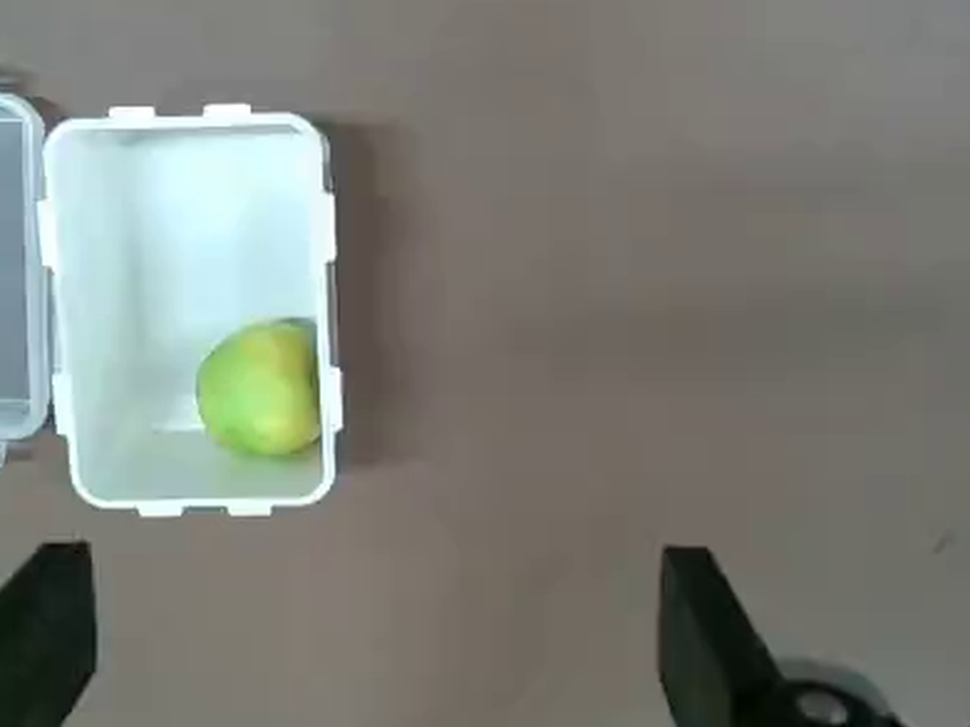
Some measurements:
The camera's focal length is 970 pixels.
<question>how far in front of the tool tip is the small round yellow-green apple at (x=261, y=388), along the approach</question>
<answer>40.2 cm</answer>
<question>Is the small round yellow-green apple at (x=261, y=388) rightward of where the gripper currently is?</question>
<answer>No</answer>
